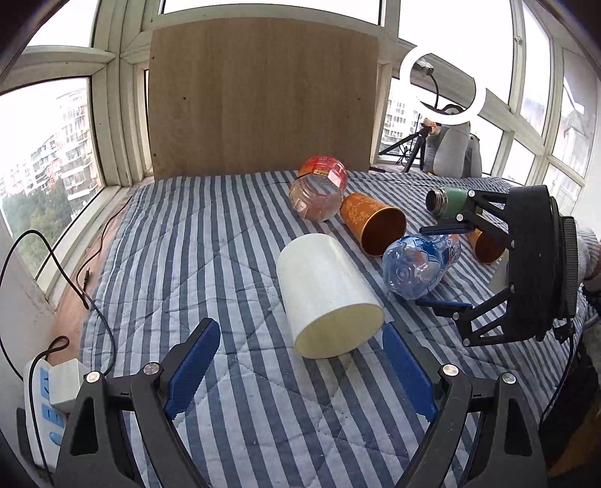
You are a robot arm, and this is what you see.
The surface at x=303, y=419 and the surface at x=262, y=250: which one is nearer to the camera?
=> The closer one is the surface at x=303, y=419.
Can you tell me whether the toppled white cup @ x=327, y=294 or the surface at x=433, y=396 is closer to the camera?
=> The surface at x=433, y=396, it seems.
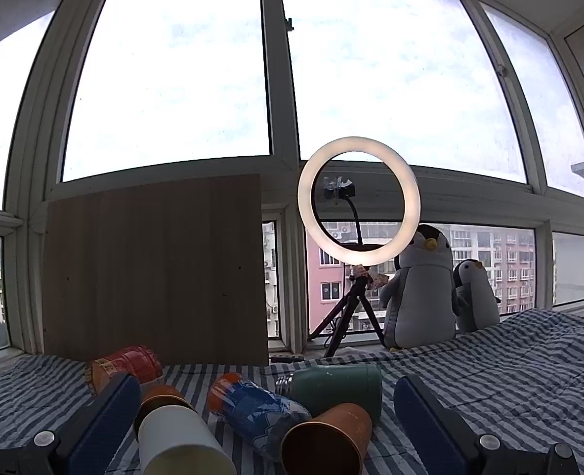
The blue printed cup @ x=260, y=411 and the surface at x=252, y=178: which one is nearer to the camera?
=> The closer one is the blue printed cup @ x=260, y=411.
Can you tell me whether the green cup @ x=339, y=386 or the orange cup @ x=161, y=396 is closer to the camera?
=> The orange cup, it seems.
